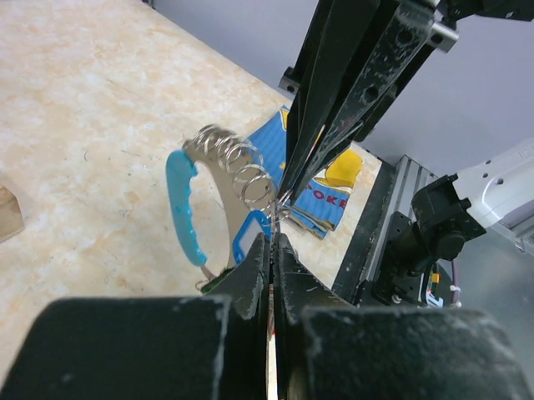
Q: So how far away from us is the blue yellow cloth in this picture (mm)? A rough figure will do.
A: The camera is 485 mm from the blue yellow cloth.
